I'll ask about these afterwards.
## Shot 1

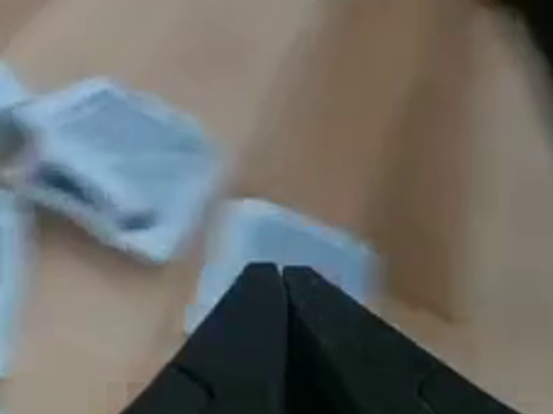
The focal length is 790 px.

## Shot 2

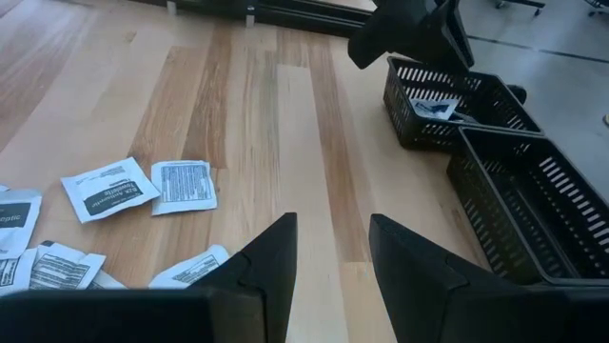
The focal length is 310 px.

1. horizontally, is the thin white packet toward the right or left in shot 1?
left
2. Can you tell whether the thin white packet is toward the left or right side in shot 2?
left
